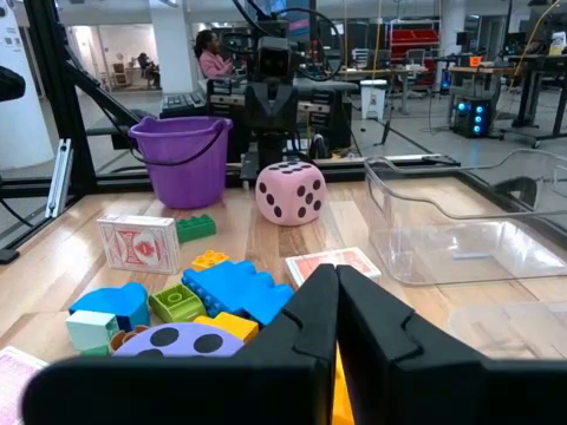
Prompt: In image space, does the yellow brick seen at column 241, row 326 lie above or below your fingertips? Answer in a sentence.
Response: In the camera image, the yellow brick seen at column 241, row 326 is below the fingertips.

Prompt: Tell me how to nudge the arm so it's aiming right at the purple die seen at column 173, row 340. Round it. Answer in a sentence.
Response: The offset is 9 centimetres to the left and 10 centimetres down.

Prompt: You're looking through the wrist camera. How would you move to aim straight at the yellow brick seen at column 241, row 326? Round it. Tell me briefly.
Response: 6 centimetres to the left and 14 centimetres down.

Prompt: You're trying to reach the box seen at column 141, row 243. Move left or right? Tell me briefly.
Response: For the box seen at column 141, row 243, it's left.

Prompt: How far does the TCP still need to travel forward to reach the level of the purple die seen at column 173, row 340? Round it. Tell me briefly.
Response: That'd be 9 centimetres.

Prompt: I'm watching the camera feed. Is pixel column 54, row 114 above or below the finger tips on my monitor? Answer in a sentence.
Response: In the image, pixel column 54, row 114 is above the finger tips.

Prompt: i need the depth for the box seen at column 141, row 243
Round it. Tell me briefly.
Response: Approximately 45 centimetres.

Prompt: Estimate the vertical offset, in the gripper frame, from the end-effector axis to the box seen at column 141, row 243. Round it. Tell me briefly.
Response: The gripper should go 13 centimetres down.

